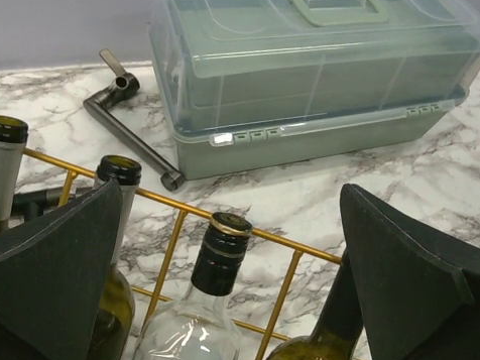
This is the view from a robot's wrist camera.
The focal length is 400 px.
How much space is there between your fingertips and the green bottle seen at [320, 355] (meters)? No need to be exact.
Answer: 0.16 m.
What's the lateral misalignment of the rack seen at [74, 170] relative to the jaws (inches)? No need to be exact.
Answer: Left 5 in.
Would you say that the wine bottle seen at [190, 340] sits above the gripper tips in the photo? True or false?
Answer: False.
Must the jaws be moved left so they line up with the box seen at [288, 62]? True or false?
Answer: False.
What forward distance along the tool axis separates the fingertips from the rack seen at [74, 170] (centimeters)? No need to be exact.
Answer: 8 cm.
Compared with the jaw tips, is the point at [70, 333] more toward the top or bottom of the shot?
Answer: Bottom.
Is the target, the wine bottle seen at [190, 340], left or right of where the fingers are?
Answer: Left.
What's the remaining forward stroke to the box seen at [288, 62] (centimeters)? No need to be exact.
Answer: 24 cm.
